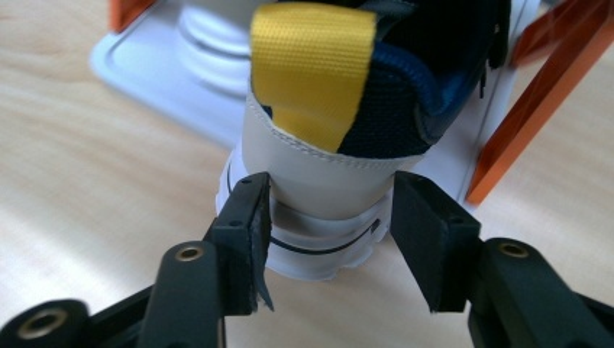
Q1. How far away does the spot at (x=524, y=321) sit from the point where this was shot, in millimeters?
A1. It's about 50 millimeters away.

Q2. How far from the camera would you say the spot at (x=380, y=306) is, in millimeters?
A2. I'd estimate 155 millimeters.

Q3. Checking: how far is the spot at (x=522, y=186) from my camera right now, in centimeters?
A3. It's about 18.6 centimeters away.

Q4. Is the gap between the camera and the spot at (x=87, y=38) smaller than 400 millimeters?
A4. Yes.

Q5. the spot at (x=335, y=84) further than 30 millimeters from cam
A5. Yes.

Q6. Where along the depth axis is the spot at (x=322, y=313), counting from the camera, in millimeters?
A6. About 152 millimeters from the camera.

